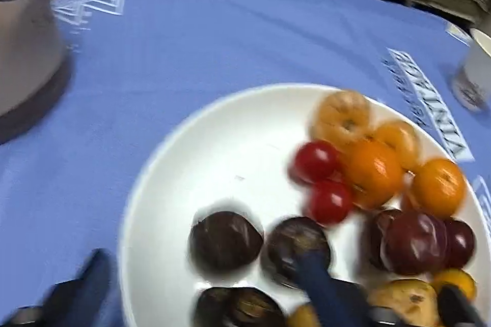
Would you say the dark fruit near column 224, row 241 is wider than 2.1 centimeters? yes
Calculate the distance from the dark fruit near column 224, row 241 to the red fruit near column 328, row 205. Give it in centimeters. 7.1 centimeters
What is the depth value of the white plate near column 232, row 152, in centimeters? 22.3 centimeters
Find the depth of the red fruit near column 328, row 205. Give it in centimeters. 18.3 centimeters
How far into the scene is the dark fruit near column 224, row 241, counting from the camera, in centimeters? 16.3 centimeters
